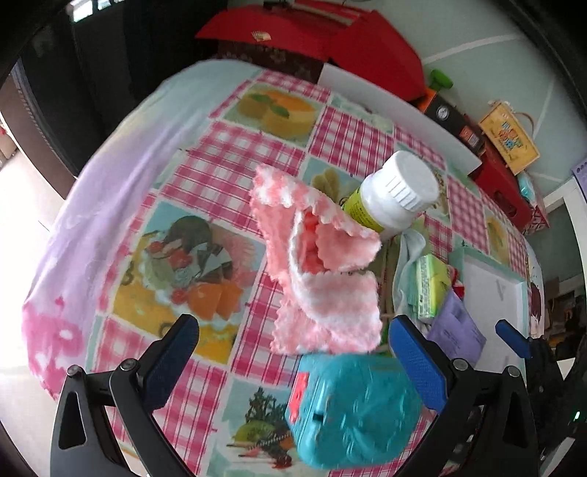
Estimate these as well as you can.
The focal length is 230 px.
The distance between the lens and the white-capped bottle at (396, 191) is 14.8 cm.
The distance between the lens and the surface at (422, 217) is 26.3 cm.
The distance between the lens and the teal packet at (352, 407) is 9.9 cm.
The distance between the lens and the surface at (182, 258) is 17.6 cm.
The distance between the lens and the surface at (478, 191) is 34.5 cm.
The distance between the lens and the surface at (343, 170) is 25.8 cm.
